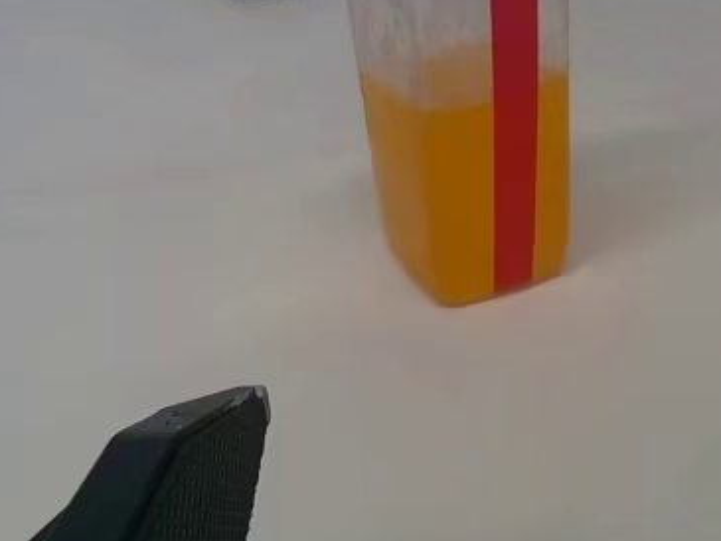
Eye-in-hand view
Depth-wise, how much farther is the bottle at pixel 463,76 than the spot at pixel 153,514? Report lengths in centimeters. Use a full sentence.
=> With the spot at pixel 153,514 set to zero depth, the bottle at pixel 463,76 sits at 12.1 centimetres.
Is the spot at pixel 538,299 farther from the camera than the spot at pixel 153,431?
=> yes
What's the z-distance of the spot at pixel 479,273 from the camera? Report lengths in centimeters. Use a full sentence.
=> The z-distance from the camera to the spot at pixel 479,273 is 21.7 centimetres.
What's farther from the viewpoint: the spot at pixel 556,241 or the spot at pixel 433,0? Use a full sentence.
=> In this photo, of the spot at pixel 556,241 and the spot at pixel 433,0, the more distant one is the spot at pixel 556,241.
